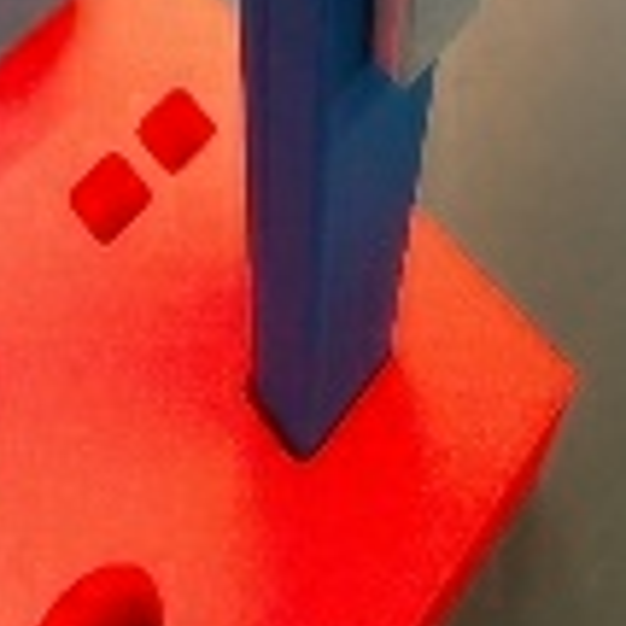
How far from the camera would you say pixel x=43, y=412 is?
approximately 23.5 cm

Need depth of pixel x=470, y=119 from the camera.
approximately 33.0 cm

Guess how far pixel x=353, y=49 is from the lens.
approximately 14.0 cm

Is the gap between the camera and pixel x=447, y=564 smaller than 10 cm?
no

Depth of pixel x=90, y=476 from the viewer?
approximately 23.0 cm

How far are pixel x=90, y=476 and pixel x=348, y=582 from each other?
approximately 6.5 cm

